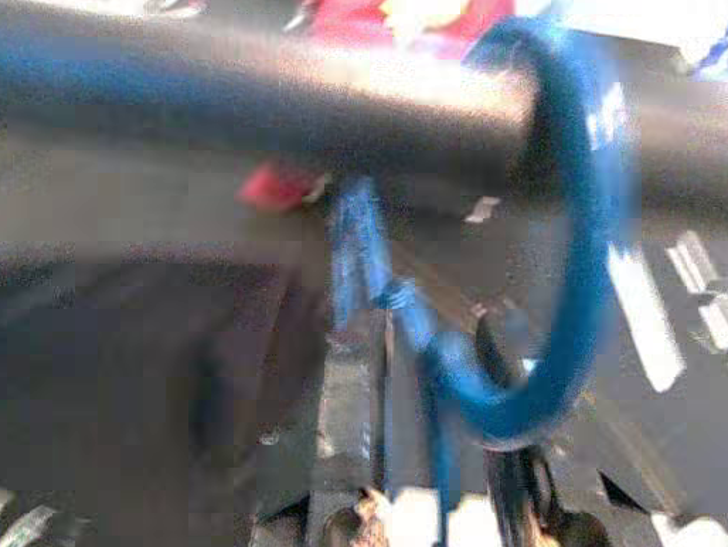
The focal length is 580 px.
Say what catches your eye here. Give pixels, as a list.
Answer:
- blue hook [594, 250]

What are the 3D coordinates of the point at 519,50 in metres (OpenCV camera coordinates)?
(0.023, -0.033, 0.084)

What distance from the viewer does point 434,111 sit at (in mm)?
110

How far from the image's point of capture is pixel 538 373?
0.218 ft

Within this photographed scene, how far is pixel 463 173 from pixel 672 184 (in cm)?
5.1

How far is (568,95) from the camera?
0.088 metres

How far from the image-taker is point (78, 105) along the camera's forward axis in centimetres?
14.0

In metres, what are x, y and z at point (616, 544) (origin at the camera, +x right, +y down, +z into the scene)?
(0.029, 0.031, 0.066)

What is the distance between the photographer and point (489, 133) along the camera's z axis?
108 mm

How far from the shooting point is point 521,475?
77mm

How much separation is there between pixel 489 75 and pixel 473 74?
0.59 inches

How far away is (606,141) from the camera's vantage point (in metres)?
0.095

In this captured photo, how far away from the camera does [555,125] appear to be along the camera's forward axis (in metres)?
0.094
